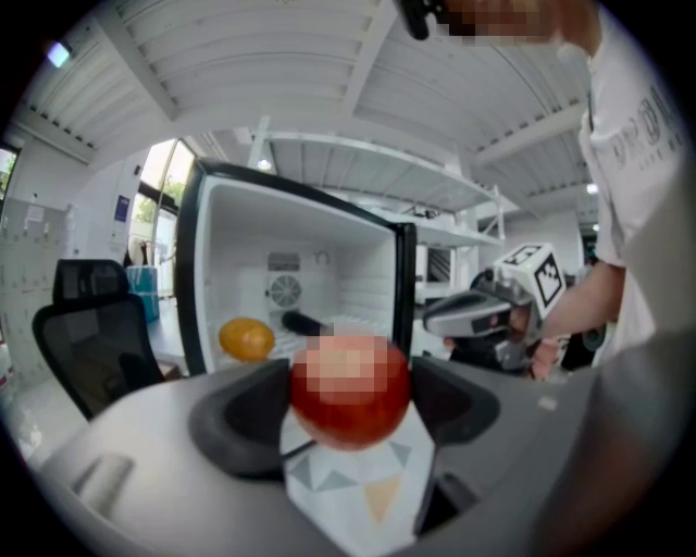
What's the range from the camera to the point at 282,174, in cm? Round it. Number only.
108
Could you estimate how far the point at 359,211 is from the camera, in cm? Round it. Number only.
30
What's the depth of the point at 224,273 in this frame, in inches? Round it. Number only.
12
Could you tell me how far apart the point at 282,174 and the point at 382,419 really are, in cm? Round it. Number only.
143
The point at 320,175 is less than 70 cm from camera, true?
No
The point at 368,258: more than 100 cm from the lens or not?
No
